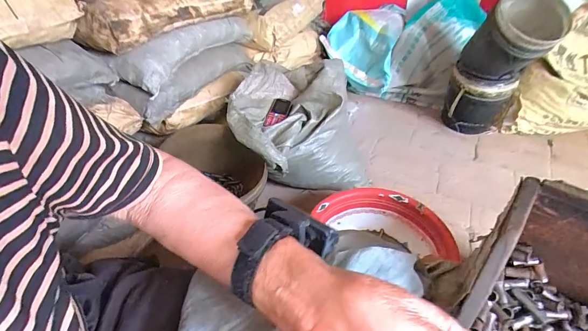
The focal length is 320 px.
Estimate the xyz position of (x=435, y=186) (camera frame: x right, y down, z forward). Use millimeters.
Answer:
(465, 68, 1057)

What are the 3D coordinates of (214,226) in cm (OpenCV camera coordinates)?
(-6.6, 5.0, 26.6)

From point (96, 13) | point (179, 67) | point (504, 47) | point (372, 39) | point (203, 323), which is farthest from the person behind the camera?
point (372, 39)

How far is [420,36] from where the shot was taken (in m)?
1.459

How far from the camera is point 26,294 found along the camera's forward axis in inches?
8.06

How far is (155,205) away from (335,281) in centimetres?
17.2

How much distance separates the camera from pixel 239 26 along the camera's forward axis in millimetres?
1069

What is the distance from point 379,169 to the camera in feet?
3.799

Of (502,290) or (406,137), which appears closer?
(502,290)

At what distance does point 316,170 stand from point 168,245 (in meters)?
0.693

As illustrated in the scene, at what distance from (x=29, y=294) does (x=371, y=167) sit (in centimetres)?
106.2

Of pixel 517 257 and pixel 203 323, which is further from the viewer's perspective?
pixel 517 257

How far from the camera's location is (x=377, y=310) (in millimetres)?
192

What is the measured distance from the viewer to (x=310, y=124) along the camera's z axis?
0.877 metres

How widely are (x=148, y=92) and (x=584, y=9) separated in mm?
1534

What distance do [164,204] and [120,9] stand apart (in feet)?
2.086

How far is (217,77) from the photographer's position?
103.4cm

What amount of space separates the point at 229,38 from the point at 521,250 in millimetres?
998

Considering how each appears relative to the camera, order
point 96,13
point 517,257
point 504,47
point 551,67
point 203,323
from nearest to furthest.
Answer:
point 203,323 < point 517,257 < point 96,13 < point 504,47 < point 551,67

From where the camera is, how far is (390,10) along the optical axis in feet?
4.783

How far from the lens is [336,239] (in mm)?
288

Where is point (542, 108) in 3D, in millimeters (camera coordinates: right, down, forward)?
(938, -214, 1213)

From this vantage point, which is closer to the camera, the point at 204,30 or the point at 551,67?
the point at 204,30
